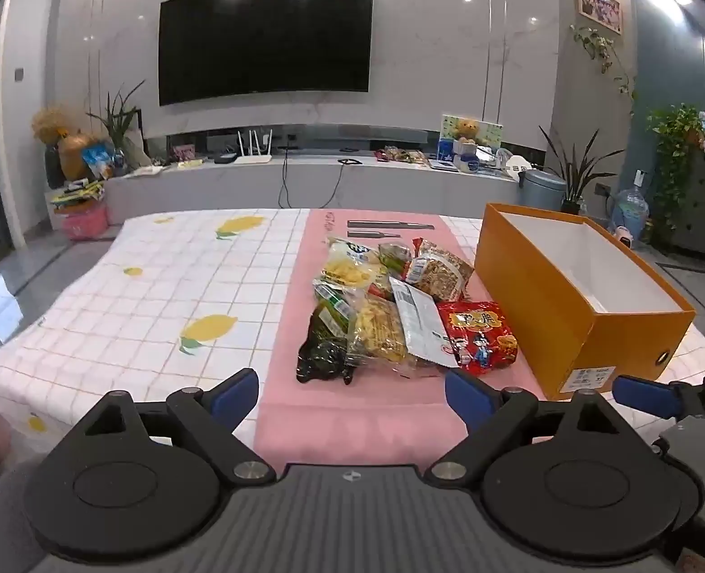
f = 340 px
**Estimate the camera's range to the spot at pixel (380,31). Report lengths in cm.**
139.0

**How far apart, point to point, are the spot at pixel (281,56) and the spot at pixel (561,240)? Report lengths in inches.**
62.2

